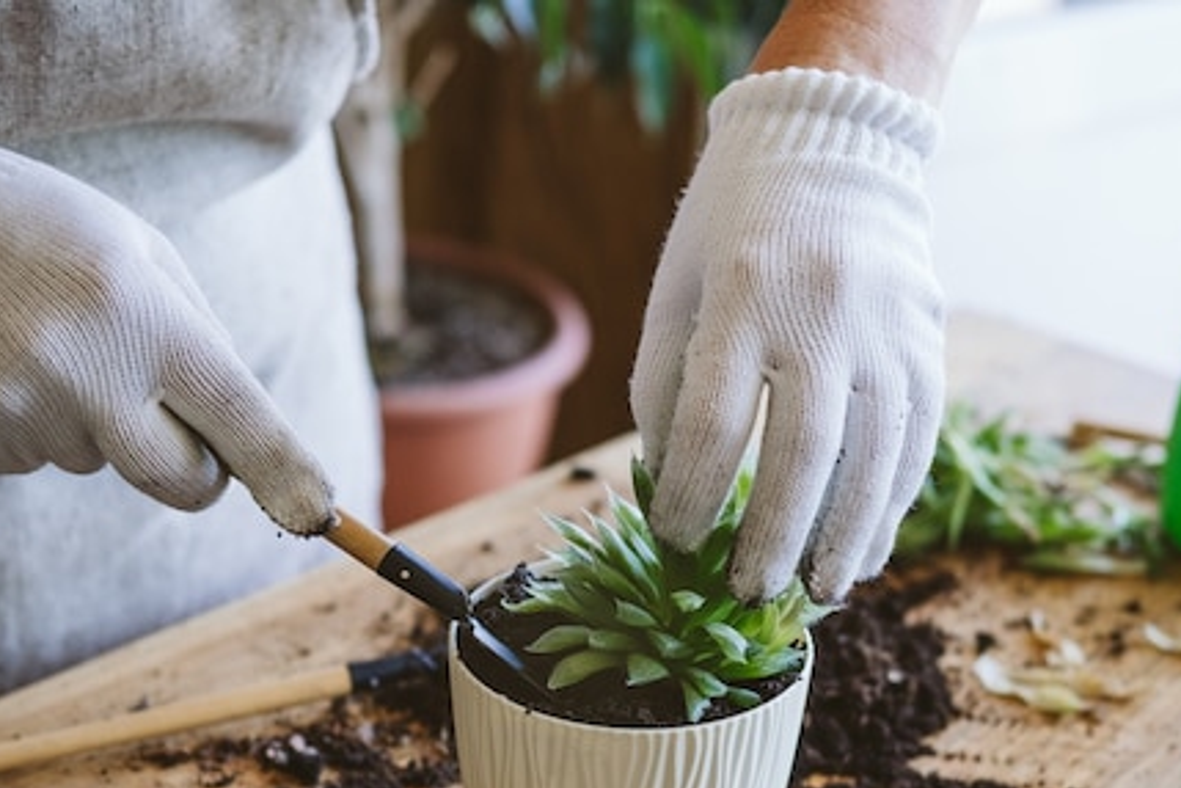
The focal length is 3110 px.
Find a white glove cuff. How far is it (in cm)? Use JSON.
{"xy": [827, 119], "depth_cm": 114.9}
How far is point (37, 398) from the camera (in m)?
1.099
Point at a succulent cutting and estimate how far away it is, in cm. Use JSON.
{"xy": [662, 607], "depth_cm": 108.4}
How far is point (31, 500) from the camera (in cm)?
129.0
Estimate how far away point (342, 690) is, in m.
1.245
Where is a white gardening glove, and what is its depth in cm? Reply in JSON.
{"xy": [796, 329], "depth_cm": 108.4}
